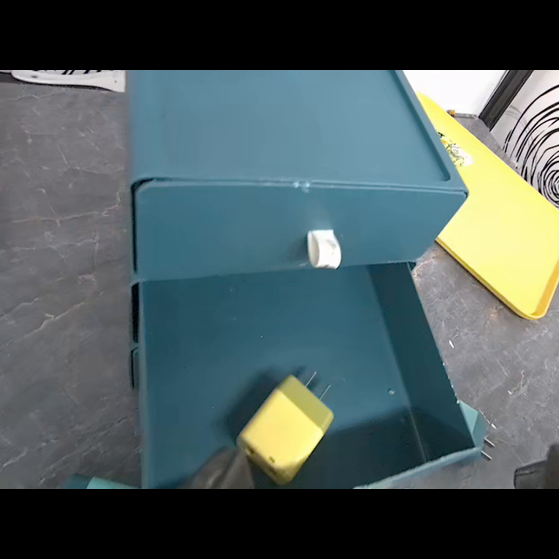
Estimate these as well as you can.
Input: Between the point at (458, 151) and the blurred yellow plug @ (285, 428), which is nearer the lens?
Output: The blurred yellow plug @ (285, 428).
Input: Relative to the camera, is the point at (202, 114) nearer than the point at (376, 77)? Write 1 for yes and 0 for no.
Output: 1
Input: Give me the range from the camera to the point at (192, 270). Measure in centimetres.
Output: 25.3 cm.
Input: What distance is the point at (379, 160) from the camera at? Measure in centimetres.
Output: 24.4 cm.
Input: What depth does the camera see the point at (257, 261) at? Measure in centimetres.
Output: 26.0 cm.
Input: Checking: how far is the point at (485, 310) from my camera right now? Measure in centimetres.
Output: 49.4 cm.
